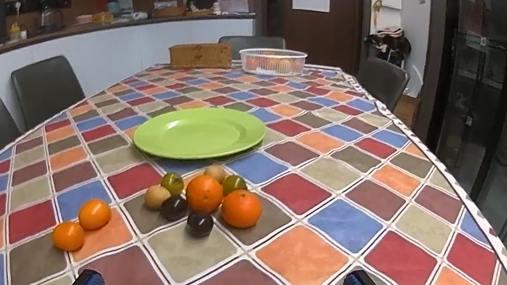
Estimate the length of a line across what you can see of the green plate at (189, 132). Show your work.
Actual size ≈ 21.9 cm
Edge pixels: (133, 137), (265, 129)
Size in pixels = sqrt((265 - 133)^2 + (137 - 129)^2) = 132 px
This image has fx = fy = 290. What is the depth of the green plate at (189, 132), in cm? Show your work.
Distance from the camera = focal length * actual size / size in pixels = 290 * 21.9 / 132 = 48.1 cm
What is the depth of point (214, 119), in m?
0.539
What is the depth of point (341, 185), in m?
0.358
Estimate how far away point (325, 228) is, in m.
0.288
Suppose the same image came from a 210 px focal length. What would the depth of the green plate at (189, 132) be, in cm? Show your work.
Distance from the camera = focal length * actual size / size in pixels = 210 * 21.9 / 132 = 34.8 cm
